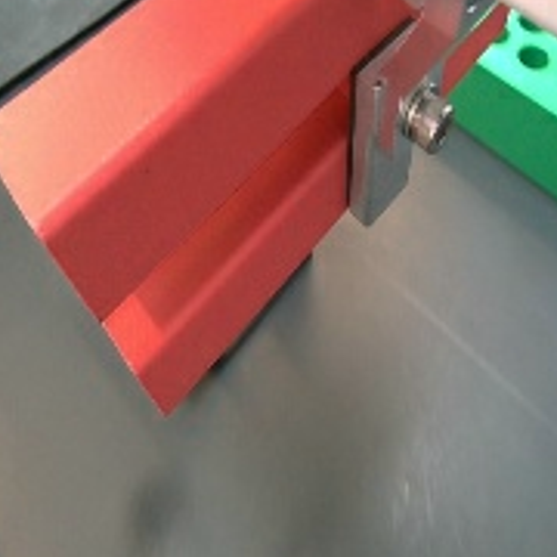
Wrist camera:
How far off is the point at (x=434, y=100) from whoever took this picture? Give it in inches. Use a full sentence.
The point at (x=434, y=100) lies at roughly 4.6 in from the camera.

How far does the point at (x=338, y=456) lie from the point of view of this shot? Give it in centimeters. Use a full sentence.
The point at (x=338, y=456) has a depth from the camera of 27.4 cm.

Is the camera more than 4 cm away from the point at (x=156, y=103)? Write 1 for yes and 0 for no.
1

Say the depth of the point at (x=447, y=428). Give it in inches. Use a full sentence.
The point at (x=447, y=428) is at a depth of 10.7 in.

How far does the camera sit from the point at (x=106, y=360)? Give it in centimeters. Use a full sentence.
The depth of the point at (x=106, y=360) is 31.6 cm.

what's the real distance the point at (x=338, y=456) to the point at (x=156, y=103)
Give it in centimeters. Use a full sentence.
The point at (x=338, y=456) and the point at (x=156, y=103) are 21.9 cm apart.

